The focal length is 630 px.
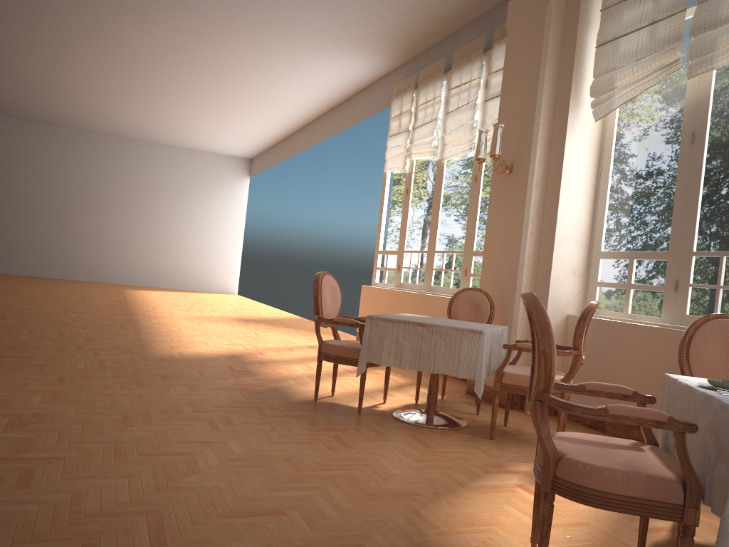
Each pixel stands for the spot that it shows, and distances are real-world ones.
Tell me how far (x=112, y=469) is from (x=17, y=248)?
15929 mm

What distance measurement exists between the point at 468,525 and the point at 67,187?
1687 cm

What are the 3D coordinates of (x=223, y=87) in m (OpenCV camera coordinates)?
(-2.50, -3.44, 11.21)

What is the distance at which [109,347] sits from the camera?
594cm

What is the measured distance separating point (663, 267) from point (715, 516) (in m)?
1.91

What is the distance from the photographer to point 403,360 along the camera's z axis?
398cm

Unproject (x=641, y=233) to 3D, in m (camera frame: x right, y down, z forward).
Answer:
(1.99, -0.35, 4.55)

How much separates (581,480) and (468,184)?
5212 mm

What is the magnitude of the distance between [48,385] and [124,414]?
0.86 metres

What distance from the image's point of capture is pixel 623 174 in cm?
477

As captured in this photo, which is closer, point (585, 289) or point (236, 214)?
point (585, 289)

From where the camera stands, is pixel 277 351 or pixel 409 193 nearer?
pixel 277 351

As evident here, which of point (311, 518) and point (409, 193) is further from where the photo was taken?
point (409, 193)

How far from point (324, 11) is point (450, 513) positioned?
6491 mm

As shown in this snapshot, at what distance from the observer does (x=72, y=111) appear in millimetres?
14594

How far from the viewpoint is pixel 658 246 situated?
4397 millimetres

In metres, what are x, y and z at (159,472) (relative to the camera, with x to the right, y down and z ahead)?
(-0.87, 0.81, 2.69)

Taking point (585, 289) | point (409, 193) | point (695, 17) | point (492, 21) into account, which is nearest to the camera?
point (695, 17)

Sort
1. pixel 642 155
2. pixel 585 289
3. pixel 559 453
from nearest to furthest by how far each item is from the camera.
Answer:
pixel 559 453, pixel 642 155, pixel 585 289

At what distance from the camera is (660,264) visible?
4.37 meters

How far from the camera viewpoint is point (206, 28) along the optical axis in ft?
27.8

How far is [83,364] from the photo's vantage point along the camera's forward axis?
196 inches

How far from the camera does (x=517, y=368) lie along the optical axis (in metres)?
4.13
